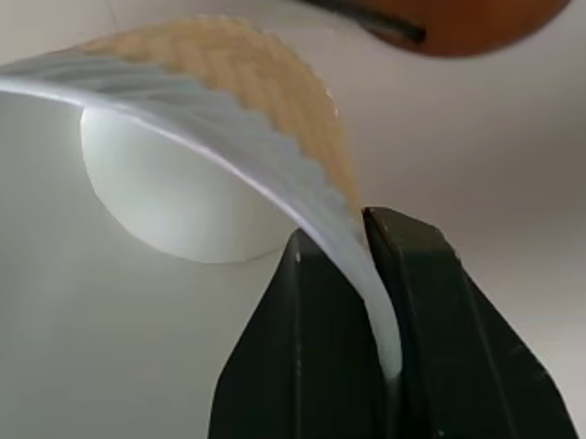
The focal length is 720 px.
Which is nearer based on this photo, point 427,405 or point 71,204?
point 427,405

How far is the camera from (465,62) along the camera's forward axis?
0.893ft

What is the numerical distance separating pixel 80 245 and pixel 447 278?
0.296 ft

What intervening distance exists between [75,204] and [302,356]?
0.090 metres

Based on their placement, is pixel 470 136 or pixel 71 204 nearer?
pixel 71 204

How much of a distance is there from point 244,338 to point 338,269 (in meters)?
0.012

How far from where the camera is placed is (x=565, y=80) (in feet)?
0.843

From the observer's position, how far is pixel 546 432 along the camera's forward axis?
6.2 centimetres

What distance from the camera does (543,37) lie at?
10.15 inches

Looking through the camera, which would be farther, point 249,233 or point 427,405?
point 249,233

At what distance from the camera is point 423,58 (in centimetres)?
27.9

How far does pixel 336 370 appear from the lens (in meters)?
0.064

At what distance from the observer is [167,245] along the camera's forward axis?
0.495ft

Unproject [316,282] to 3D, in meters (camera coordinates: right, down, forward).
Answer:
(0.002, 0.006, 0.072)

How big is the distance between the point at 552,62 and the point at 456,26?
0.037m

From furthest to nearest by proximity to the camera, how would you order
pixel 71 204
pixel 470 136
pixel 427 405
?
pixel 470 136 > pixel 71 204 > pixel 427 405

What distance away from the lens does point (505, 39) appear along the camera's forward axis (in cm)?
25.0

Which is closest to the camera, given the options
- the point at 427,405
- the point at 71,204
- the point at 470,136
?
the point at 427,405

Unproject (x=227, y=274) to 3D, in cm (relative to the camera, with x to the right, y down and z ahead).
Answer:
(-1.4, 1.1, 15.0)

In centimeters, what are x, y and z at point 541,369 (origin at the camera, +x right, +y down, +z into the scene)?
(2.2, 1.4, 6.6)

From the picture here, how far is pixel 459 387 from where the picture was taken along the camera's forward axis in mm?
62
